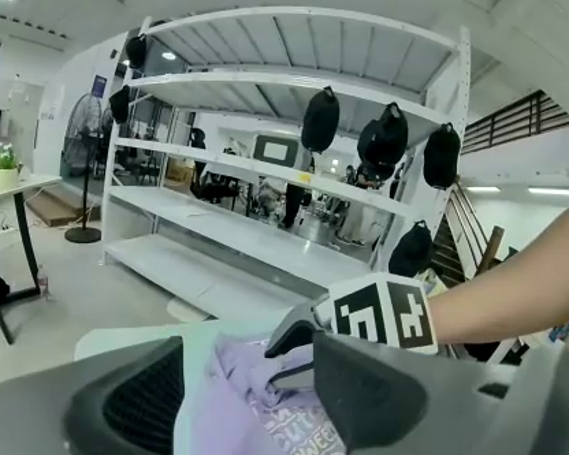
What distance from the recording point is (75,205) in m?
1.714

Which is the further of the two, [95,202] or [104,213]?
[95,202]

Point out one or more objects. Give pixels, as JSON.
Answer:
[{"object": "standing fan", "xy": [89, 116]}]

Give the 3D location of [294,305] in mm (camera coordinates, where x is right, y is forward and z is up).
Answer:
(85, 1431, -559)

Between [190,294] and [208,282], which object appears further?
[208,282]

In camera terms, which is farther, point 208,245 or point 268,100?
point 208,245

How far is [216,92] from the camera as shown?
110.9cm

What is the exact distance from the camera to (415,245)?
2.497ft

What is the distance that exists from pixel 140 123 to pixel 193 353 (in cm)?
601.1

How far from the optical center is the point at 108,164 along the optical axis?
1.116 meters

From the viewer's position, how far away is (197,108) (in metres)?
1.532

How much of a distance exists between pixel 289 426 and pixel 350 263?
3.939 feet

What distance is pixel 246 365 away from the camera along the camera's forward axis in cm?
28.9

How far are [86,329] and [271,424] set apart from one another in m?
1.183

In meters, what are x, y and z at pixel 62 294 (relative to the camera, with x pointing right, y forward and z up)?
(-1.376, 0.793, -0.417)

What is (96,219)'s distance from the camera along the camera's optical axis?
192.0cm

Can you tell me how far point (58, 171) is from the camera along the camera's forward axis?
2165 mm

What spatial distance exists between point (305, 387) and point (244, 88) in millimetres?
1256
